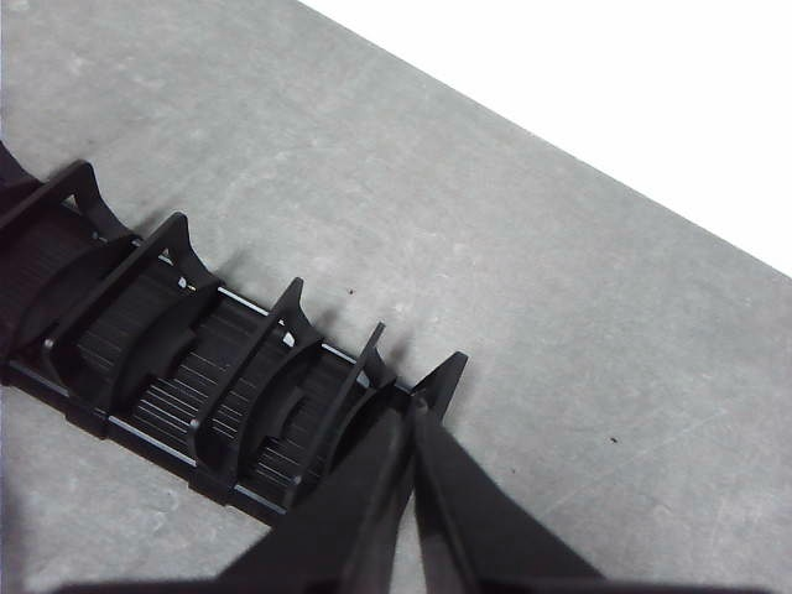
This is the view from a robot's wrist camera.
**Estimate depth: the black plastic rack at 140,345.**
approx. 32.1cm

